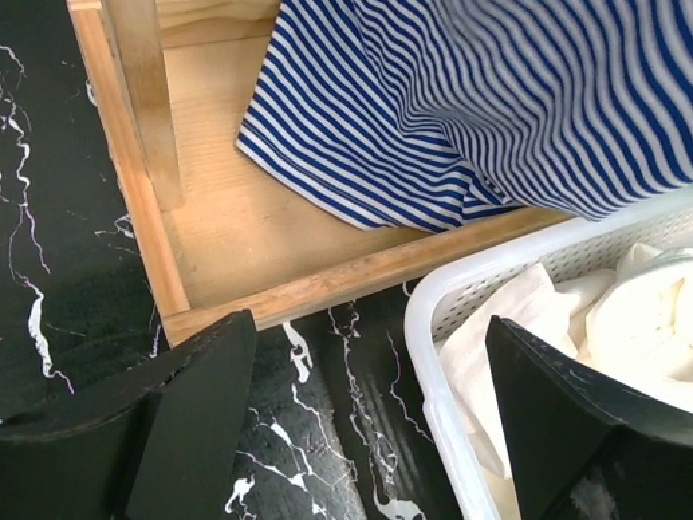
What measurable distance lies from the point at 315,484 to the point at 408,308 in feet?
0.468

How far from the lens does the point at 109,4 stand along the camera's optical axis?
187 mm

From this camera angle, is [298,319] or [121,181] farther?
[298,319]

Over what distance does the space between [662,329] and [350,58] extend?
27.3 centimetres

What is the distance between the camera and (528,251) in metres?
0.297

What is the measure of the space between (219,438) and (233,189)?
0.273 meters

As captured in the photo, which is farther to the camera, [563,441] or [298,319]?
[298,319]

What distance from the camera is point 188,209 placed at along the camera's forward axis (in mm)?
359

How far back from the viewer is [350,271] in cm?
32.2

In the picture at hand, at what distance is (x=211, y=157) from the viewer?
374 mm

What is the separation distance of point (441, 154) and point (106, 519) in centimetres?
33.4

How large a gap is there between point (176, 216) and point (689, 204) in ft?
1.154

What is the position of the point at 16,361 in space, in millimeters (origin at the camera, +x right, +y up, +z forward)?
(-191, -59, 313)

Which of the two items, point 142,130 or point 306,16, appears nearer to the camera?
point 142,130

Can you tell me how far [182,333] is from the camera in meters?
0.287

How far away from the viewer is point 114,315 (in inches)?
13.10

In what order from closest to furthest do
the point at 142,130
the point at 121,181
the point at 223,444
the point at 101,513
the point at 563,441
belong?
1. the point at 101,513
2. the point at 563,441
3. the point at 223,444
4. the point at 142,130
5. the point at 121,181

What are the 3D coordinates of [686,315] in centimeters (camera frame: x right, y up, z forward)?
(21.5, -3.5, 31.5)

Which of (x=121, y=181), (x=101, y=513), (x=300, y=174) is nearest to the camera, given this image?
(x=101, y=513)

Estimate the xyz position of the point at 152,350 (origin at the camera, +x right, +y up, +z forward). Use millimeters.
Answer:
(-120, -56, 331)

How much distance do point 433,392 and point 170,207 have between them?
0.695ft

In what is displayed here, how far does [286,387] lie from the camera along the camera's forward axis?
34.3cm

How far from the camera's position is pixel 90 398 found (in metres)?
0.088
